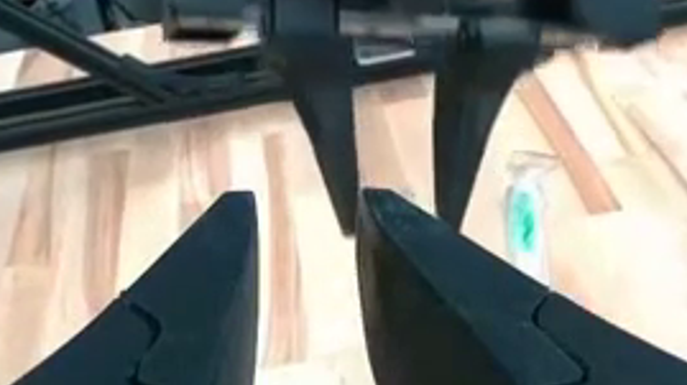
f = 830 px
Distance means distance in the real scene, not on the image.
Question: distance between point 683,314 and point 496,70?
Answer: 27.6 cm

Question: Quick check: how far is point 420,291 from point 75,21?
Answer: 179.4 cm

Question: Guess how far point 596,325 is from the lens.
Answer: 7.4 cm

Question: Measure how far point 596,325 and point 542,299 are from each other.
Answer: 0.5 cm

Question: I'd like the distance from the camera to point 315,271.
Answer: 57.2 cm

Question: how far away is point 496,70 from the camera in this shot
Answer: 30.6 cm

